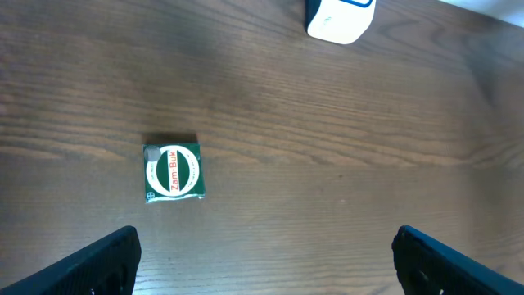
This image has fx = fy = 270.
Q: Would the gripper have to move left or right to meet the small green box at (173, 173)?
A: Left, no doubt.
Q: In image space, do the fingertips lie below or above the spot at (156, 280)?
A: The fingertips appear above the spot at (156, 280) in the picture.
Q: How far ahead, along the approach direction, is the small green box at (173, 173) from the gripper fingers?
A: 18.0 centimetres in the pointing direction.
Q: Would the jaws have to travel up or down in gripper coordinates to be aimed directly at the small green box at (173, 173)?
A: Move down.
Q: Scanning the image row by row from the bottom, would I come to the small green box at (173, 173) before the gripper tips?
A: No.
